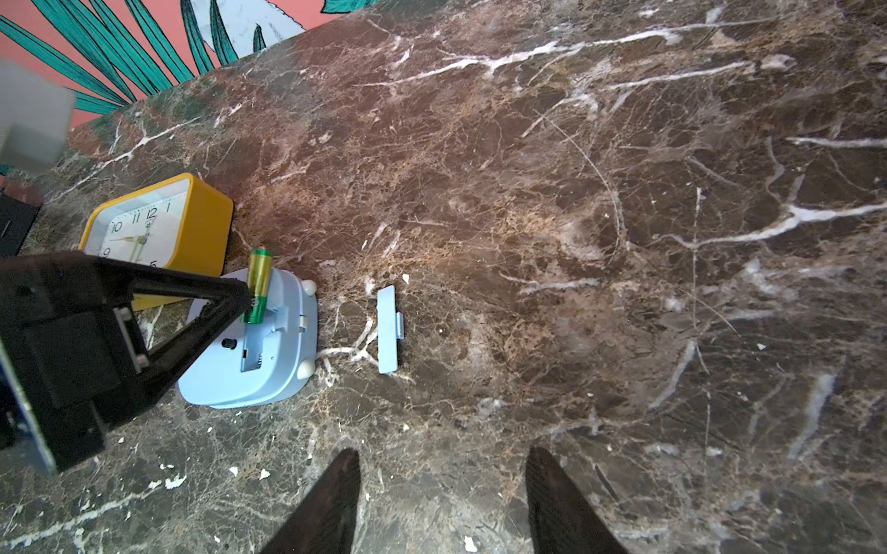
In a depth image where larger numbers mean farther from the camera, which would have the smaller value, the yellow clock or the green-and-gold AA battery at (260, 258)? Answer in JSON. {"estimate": "the green-and-gold AA battery"}
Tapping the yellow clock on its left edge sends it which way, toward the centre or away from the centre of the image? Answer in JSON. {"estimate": "toward the centre"}
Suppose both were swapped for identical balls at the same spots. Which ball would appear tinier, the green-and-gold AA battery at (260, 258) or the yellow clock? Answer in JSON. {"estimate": "the yellow clock"}
